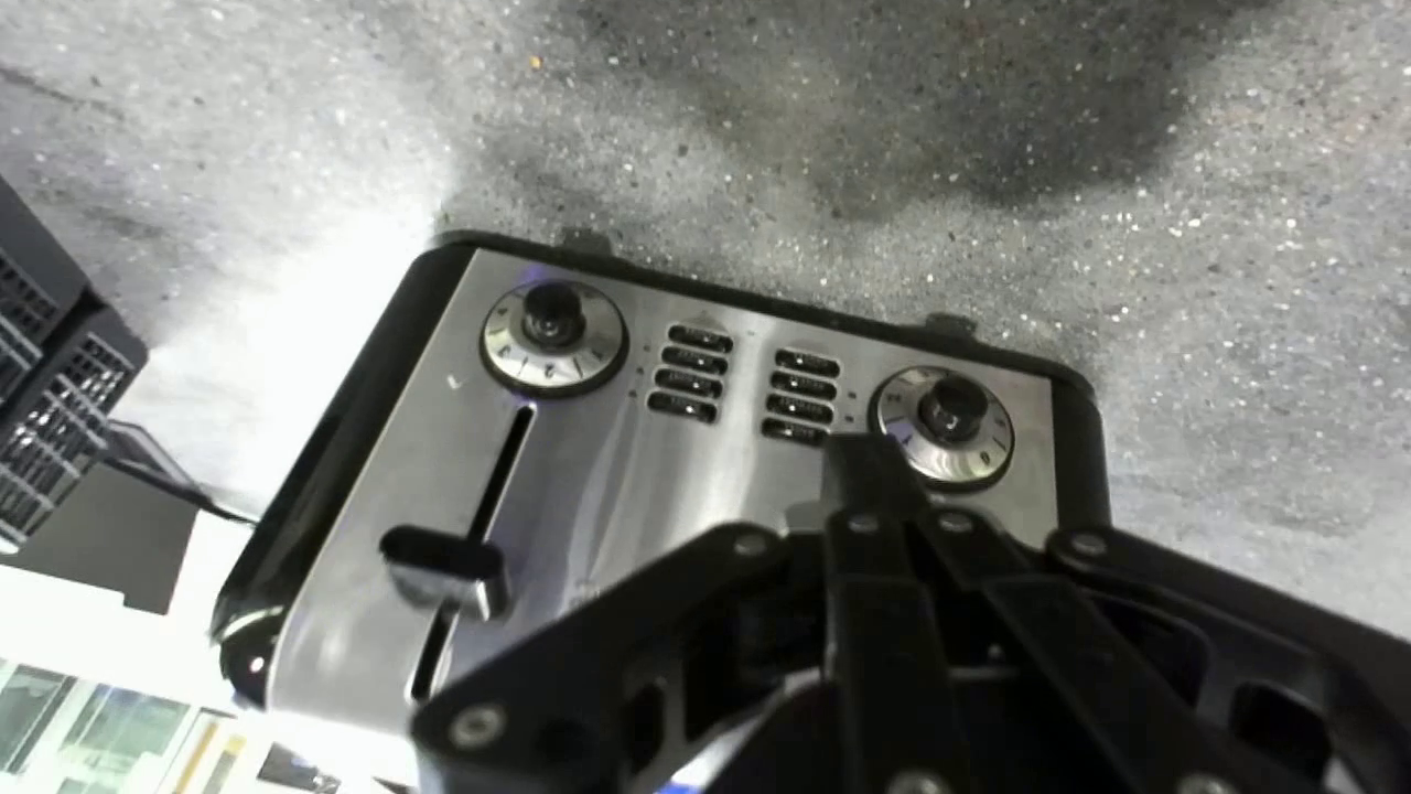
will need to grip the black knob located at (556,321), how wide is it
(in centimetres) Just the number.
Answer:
1.8
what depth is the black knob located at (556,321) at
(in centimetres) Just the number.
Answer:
26.3
